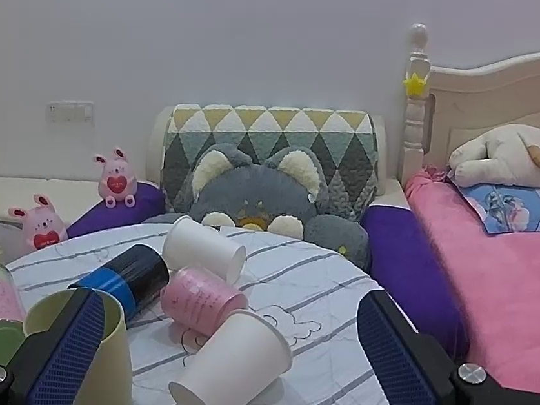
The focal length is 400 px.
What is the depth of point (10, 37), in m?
1.420
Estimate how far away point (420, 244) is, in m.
0.837
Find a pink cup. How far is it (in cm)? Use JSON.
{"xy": [197, 298], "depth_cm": 37.7}
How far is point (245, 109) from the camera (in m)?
1.271
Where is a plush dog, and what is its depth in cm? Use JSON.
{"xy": [513, 155], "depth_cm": 94.8}
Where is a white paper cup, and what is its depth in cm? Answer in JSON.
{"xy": [248, 353], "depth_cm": 29.2}
